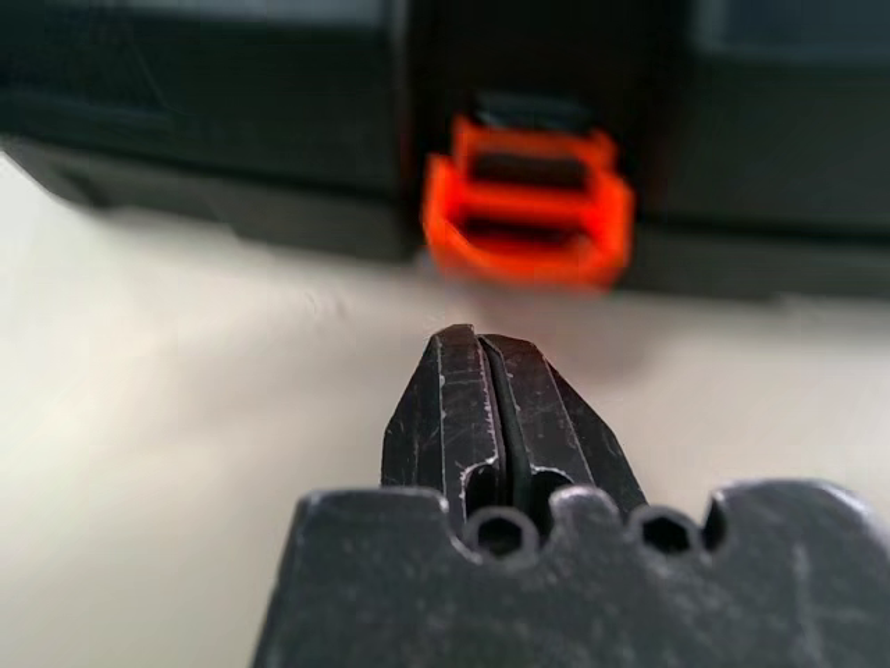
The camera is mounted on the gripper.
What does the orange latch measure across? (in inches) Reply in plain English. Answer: The orange latch measures 1.2 inches across.
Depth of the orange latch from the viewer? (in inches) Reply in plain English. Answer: The orange latch appears at a camera distance of 3.4 inches.
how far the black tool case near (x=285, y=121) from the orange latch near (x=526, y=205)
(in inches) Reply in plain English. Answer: The straight-line distance between the black tool case near (x=285, y=121) and the orange latch near (x=526, y=205) is 1.5 inches.
